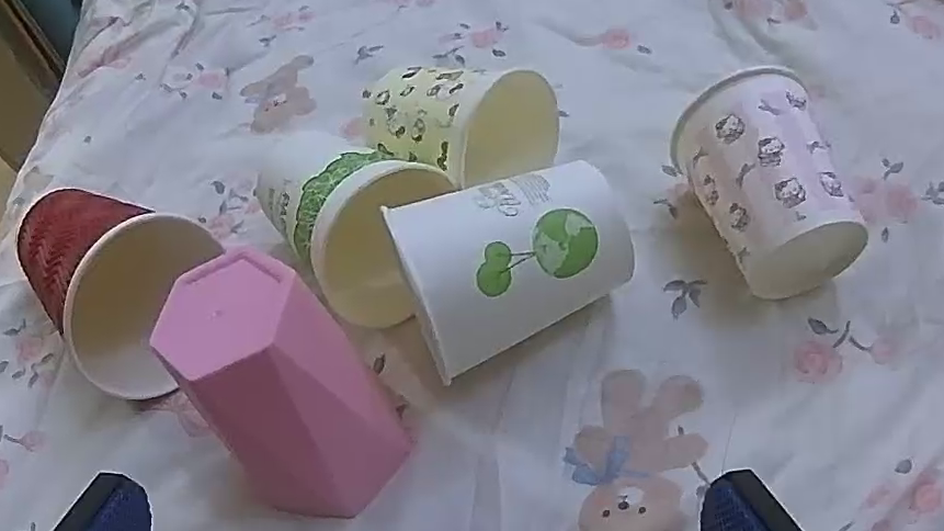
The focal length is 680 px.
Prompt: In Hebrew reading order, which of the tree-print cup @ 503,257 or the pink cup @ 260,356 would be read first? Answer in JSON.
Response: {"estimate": "the tree-print cup"}

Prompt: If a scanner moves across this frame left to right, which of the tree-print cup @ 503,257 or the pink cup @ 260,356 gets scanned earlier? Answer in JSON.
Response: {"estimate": "the pink cup"}

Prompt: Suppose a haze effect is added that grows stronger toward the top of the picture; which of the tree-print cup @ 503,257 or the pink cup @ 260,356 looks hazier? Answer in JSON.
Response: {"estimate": "the tree-print cup"}

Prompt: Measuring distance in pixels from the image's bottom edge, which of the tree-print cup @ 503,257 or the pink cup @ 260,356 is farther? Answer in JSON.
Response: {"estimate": "the tree-print cup"}

